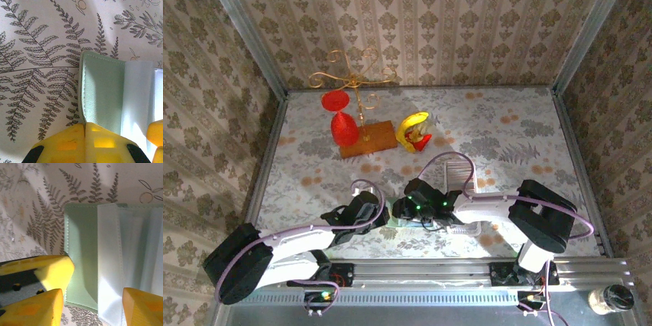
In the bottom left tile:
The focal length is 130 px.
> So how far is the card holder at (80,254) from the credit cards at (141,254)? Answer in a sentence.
That's roughly 2.3 inches.
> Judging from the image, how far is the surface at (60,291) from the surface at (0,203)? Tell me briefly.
Somewhere around 9.4 inches.
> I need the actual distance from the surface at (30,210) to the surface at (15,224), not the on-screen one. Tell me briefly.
2.2 inches
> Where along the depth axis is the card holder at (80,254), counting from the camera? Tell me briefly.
About 5.2 inches.
